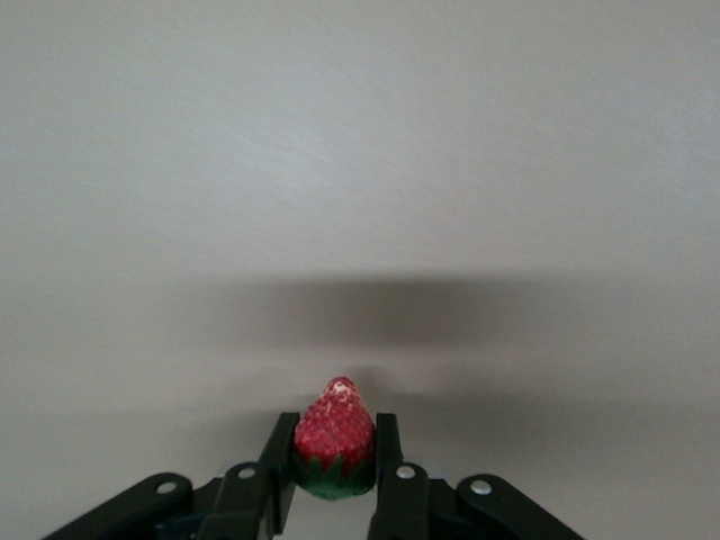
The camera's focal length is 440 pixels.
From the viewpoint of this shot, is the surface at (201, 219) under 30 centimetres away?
yes
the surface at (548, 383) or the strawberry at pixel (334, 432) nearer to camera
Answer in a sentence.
Pretty sure it's the strawberry at pixel (334, 432).
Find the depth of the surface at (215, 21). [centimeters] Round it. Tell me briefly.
Maybe 18 centimetres.
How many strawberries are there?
There is one strawberry.
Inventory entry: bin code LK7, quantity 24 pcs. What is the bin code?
Bin code LK7
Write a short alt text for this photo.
A black robot gripper holds a red strawberry above a plain pale surface.
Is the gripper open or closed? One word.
Closed
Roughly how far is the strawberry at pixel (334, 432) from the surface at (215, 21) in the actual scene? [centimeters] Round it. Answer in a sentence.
I get 17 centimetres.
